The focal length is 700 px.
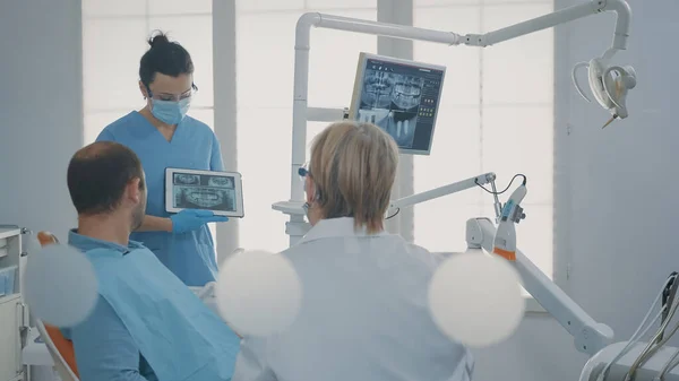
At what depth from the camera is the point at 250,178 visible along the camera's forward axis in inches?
135

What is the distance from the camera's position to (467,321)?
3.79 ft

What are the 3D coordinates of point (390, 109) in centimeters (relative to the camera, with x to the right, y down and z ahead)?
(15, -24, 205)

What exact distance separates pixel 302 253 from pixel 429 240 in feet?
7.66

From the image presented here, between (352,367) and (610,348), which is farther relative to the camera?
(610,348)

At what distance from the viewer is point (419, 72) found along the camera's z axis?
2055 mm

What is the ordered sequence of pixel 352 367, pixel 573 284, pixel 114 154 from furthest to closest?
pixel 573 284 → pixel 114 154 → pixel 352 367

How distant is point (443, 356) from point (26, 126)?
2.99 m

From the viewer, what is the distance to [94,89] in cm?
347

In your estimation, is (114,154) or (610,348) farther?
(610,348)

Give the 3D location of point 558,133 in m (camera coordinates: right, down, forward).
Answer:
(1.01, -0.26, 3.24)

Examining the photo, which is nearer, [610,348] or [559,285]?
[610,348]

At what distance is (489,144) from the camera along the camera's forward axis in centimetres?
332

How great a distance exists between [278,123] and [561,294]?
6.46 feet

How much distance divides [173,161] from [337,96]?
1.23 m

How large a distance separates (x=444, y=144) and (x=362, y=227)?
2.26 m

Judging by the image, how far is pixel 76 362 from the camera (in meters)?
1.23

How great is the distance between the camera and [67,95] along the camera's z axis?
11.4 ft

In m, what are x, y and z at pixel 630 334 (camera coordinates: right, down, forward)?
(1.32, 0.65, 3.20)

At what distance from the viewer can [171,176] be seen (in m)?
2.20

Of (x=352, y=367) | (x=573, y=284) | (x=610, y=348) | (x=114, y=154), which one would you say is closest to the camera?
(x=352, y=367)

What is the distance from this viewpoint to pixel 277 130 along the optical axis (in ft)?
11.2

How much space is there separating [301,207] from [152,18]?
1954 millimetres
